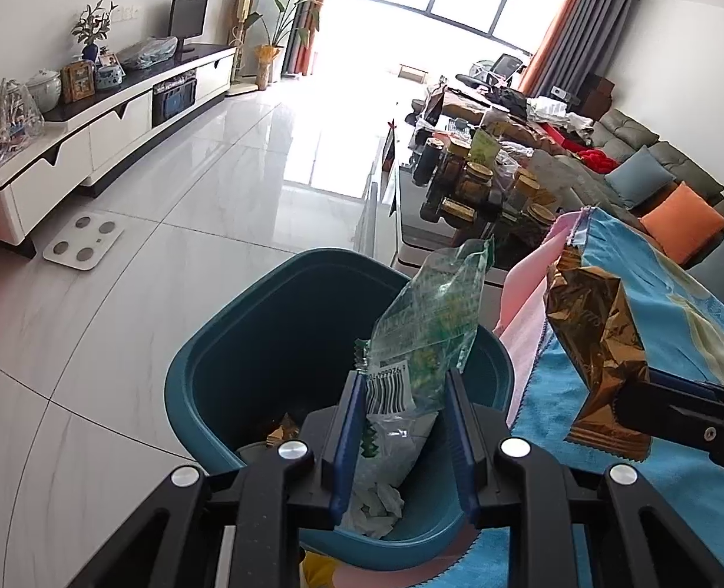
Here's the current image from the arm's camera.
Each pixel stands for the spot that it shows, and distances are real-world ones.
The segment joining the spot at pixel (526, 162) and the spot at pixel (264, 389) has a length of 1.082 m.
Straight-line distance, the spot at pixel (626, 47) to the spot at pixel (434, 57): 2.461 m.
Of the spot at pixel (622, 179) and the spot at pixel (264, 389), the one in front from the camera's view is the spot at pixel (264, 389).
